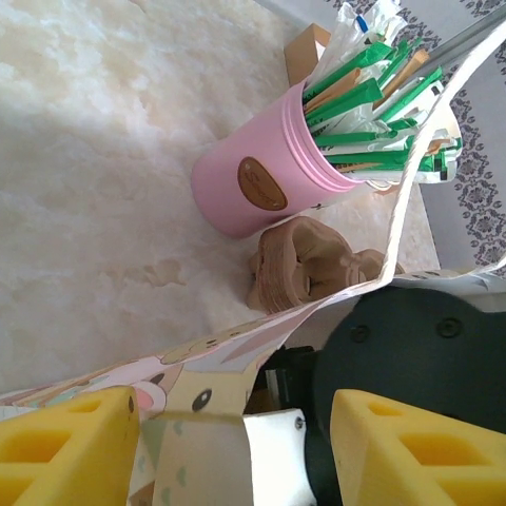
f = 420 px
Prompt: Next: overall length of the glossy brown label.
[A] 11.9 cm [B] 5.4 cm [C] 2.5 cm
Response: [B]

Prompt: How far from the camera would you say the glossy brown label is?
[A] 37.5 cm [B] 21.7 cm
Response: [A]

